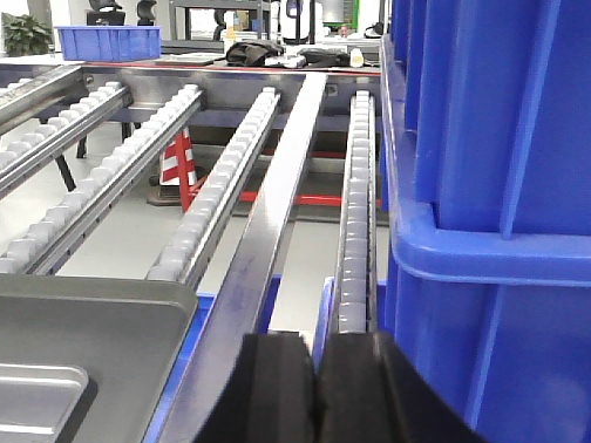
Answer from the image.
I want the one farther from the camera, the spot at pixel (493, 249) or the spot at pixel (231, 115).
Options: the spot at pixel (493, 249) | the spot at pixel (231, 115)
the spot at pixel (231, 115)
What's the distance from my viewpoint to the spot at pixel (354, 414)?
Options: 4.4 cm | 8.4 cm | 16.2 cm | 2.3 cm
8.4 cm
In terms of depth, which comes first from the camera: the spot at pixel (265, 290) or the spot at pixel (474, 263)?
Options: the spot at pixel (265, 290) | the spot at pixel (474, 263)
the spot at pixel (474, 263)
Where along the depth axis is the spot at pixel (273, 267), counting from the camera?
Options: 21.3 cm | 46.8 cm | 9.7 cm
46.8 cm
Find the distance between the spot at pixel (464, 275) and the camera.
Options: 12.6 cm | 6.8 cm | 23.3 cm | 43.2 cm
23.3 cm
